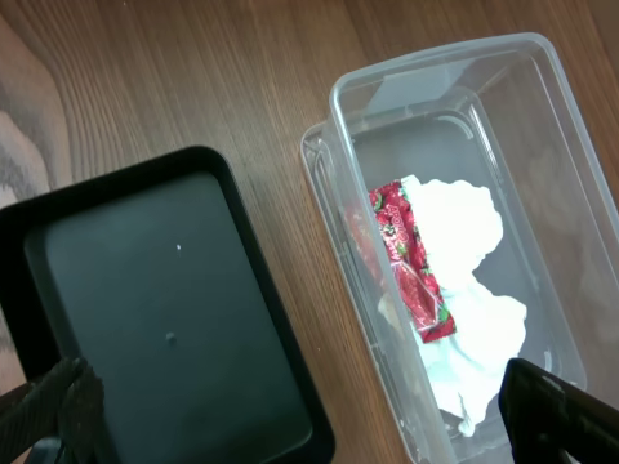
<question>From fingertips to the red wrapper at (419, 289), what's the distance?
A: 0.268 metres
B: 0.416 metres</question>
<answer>A: 0.268 metres</answer>
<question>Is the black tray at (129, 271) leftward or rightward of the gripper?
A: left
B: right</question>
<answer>A: left</answer>
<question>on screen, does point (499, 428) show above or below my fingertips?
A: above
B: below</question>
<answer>B: below</answer>
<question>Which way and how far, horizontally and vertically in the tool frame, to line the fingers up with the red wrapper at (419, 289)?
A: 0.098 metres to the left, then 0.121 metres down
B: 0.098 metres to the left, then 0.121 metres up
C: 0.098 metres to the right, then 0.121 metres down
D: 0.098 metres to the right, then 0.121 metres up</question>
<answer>C: 0.098 metres to the right, then 0.121 metres down</answer>
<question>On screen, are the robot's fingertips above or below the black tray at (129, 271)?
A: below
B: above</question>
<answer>A: below</answer>
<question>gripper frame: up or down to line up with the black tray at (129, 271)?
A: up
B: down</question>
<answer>B: down</answer>
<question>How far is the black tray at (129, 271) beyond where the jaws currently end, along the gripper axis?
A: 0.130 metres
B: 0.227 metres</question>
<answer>B: 0.227 metres</answer>
